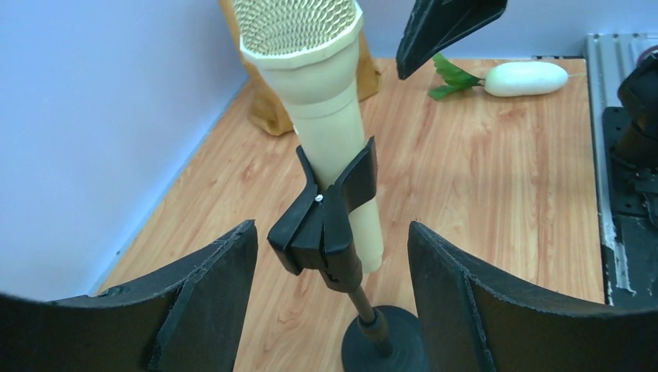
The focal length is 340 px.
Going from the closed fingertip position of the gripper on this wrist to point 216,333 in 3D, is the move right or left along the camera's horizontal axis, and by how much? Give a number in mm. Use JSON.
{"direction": "left", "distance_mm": 33}

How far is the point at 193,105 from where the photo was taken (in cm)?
71.3

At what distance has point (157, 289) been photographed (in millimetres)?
75

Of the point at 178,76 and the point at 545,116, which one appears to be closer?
the point at 545,116

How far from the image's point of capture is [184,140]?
2.304ft

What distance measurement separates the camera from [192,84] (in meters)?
0.702

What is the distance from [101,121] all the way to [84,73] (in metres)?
0.075

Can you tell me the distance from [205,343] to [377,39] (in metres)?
0.817

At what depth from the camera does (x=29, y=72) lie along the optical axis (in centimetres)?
45.3

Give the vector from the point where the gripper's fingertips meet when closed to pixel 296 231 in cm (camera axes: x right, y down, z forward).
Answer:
(-1.6, 0.2, 0.3)

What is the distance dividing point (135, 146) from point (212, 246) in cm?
60.0

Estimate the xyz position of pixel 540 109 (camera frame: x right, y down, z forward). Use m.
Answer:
(0.350, -0.135, 0.566)

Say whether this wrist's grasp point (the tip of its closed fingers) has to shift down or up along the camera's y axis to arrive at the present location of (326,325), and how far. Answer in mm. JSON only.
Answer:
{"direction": "down", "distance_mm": 160}

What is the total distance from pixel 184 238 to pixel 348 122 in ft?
1.673

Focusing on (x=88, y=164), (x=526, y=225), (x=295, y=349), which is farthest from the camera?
(x=88, y=164)

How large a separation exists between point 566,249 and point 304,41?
0.449 metres

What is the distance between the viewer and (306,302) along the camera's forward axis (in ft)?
1.504

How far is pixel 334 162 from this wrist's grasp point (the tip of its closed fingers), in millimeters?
36

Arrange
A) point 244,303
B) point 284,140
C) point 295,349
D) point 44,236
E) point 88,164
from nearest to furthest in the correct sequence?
point 244,303 → point 295,349 → point 44,236 → point 88,164 → point 284,140

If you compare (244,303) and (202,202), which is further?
(202,202)

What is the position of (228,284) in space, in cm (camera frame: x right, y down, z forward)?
(-3.4, 3.0, 10.7)

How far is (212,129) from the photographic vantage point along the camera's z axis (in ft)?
2.428

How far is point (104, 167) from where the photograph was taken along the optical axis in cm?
56.1

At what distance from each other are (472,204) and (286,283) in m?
0.292

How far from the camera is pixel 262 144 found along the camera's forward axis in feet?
2.201

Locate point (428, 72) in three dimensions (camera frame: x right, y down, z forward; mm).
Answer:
(193, -240, 688)

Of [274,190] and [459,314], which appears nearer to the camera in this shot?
[459,314]
